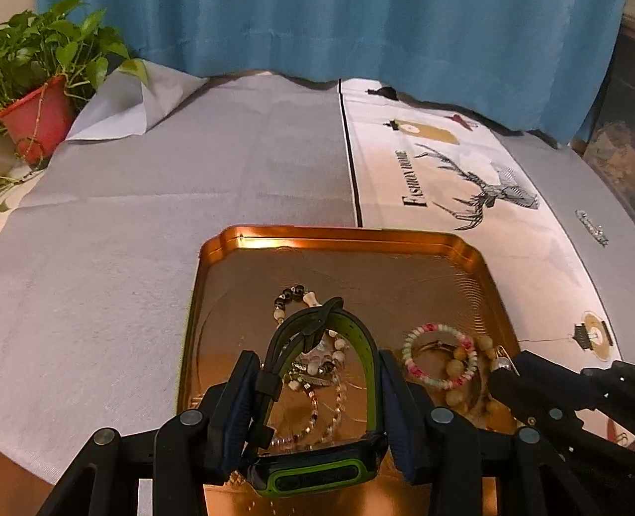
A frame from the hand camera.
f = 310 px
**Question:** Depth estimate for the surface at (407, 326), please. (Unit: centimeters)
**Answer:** 23.1 centimeters

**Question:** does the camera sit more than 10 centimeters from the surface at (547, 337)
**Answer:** yep

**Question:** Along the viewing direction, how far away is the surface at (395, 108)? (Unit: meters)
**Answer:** 0.531 meters

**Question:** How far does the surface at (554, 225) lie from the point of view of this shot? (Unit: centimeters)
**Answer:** 35.1 centimeters

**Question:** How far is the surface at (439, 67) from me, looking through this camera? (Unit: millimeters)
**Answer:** 465 millimeters

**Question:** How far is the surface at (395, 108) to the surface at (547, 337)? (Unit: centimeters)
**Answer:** 47.8 centimeters

